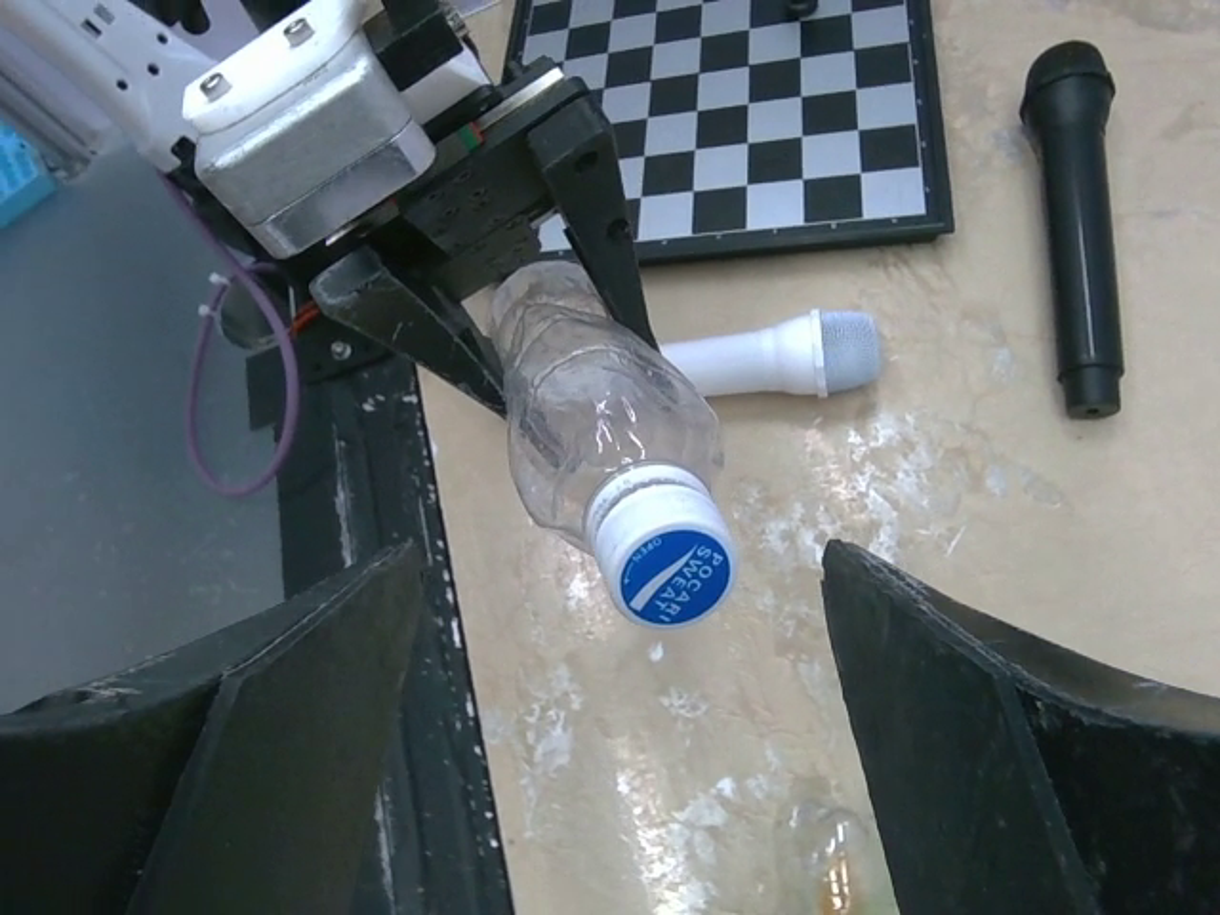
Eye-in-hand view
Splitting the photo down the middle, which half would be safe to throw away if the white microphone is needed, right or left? left
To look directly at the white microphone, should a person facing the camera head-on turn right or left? left
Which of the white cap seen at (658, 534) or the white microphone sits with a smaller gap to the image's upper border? the white microphone
